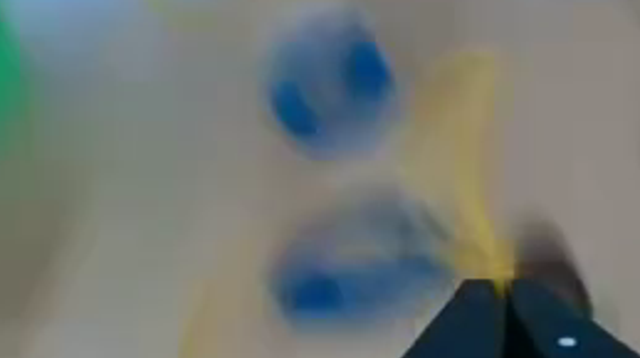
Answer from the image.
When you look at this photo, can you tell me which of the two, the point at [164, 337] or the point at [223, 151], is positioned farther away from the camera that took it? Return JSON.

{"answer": "point at [223, 151]"}

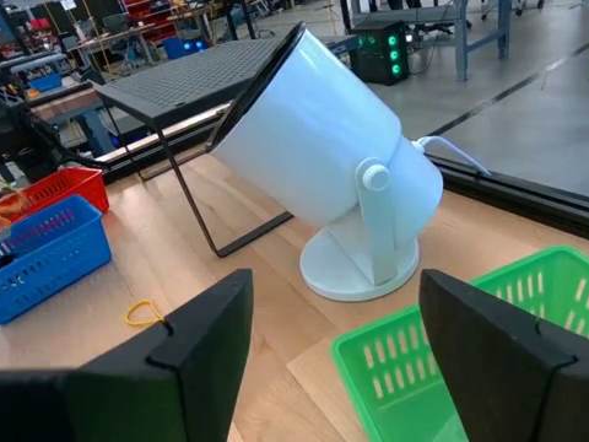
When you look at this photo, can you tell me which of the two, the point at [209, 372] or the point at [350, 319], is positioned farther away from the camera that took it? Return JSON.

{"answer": "point at [350, 319]"}

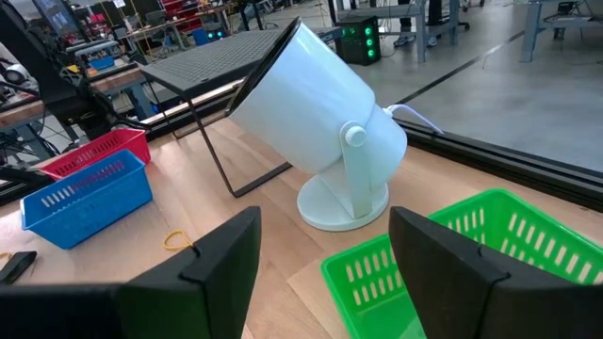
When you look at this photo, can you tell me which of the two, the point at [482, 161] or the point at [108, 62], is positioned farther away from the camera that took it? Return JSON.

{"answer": "point at [108, 62]"}

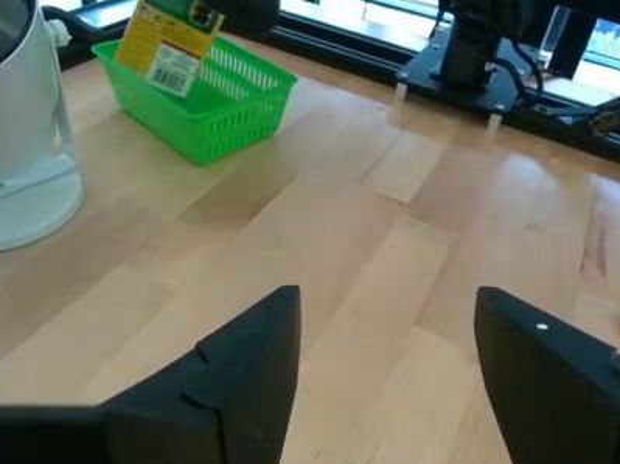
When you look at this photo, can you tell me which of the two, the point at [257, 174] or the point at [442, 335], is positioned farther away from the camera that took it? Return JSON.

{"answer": "point at [257, 174]"}

